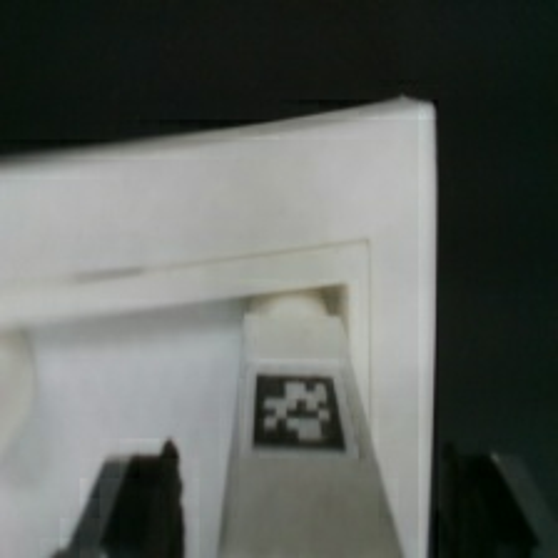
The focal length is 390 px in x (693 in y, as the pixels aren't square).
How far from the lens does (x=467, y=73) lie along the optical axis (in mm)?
141

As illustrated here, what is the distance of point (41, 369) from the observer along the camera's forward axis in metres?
0.153

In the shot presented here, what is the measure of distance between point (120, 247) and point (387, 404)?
0.289ft

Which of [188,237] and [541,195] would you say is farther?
[541,195]

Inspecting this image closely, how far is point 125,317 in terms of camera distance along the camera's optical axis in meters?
0.150

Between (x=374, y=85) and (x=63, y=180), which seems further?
(x=374, y=85)

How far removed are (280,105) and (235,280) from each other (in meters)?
0.042

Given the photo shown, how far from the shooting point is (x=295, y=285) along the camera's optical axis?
0.122 m

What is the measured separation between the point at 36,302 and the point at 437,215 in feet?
0.449

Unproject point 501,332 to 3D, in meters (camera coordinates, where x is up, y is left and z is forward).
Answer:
(-0.013, -0.086, 0.155)

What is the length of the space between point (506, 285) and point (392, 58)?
67mm

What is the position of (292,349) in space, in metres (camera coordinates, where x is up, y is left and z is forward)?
(-0.012, -0.003, 0.113)

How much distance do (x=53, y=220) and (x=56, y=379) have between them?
0.173 ft

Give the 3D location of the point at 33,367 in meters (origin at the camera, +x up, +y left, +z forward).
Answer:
(-0.020, 0.096, 0.152)

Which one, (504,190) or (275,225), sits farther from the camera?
(504,190)

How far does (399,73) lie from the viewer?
0.140 metres

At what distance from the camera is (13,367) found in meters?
0.151

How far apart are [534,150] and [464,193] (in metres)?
0.026

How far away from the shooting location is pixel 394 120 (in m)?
0.116

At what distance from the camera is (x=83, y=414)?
156mm

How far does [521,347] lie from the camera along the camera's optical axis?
0.514ft
